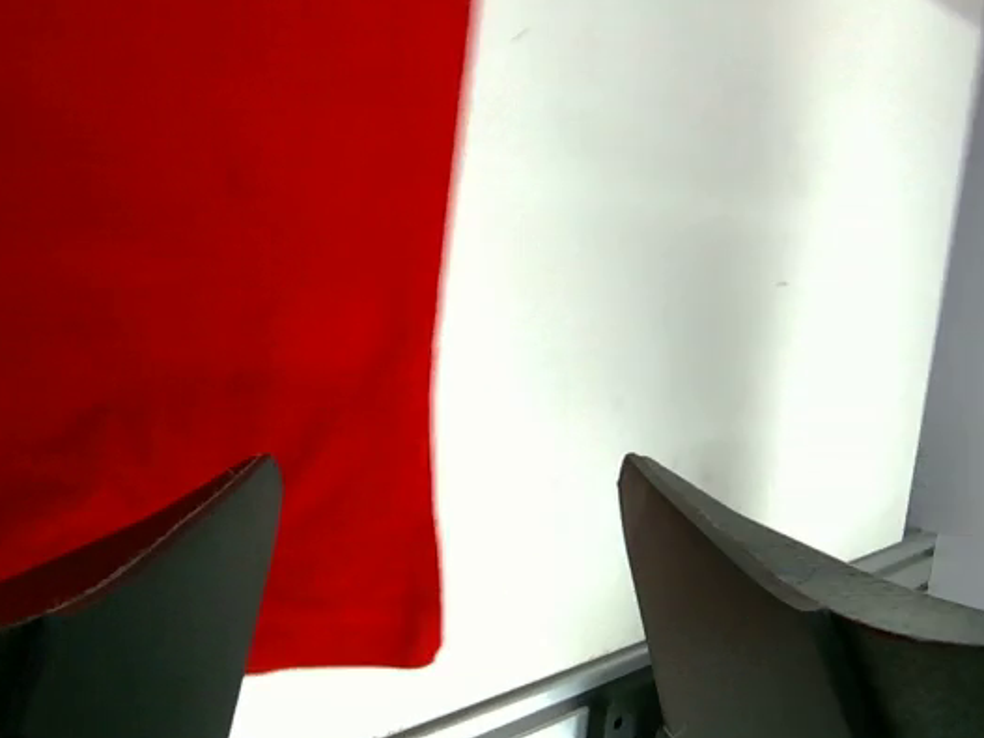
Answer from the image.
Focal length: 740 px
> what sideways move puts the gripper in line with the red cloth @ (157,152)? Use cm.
Left by 7.8 cm
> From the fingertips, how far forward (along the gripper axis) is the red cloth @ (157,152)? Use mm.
91 mm
